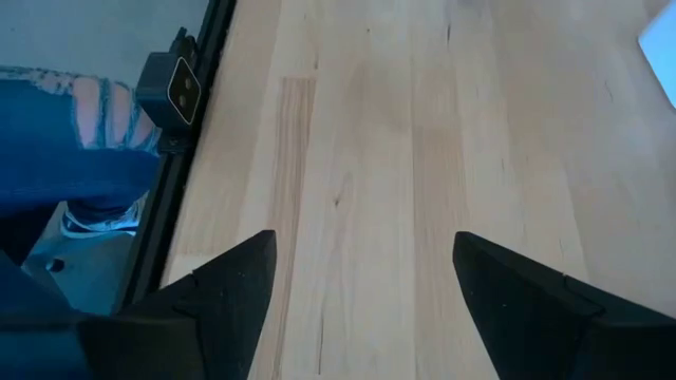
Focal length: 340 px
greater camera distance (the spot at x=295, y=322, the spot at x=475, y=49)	The spot at x=475, y=49
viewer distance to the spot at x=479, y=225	28.6 centimetres
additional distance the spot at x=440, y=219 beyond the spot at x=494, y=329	20.2 centimetres
